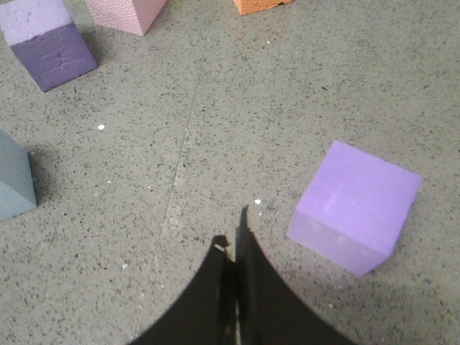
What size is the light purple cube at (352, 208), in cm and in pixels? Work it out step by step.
Physical span ~ 8.0 cm
Opposite edges: (330, 260), (376, 156)
Span in pixels = sqrt((376 - 330)**2 + (260 - 156)**2) = 114 px
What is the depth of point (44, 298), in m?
0.26
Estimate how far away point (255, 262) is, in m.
0.09
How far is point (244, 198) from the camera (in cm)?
29.0
